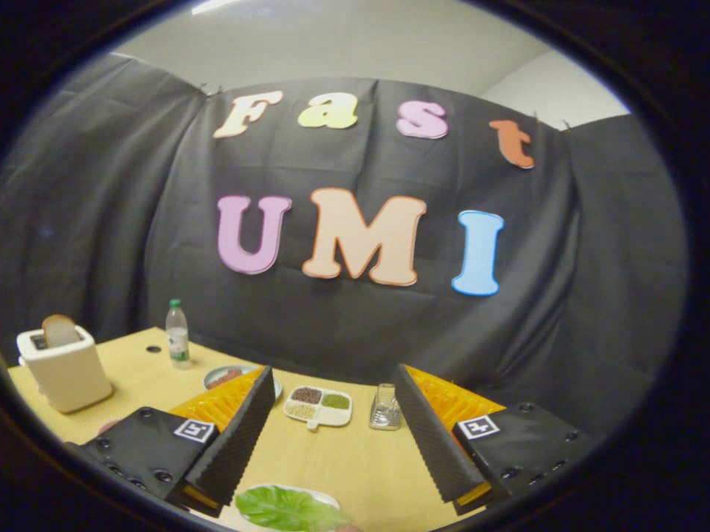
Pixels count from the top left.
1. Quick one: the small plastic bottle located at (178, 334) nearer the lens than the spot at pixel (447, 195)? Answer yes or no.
Yes
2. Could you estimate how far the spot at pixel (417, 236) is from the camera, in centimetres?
70.1 cm
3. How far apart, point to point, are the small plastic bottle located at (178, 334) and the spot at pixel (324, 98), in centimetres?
100.4 cm
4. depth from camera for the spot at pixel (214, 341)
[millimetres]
767 mm
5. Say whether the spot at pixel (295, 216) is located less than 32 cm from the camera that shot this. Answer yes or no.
No
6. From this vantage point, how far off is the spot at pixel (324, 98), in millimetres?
676 mm
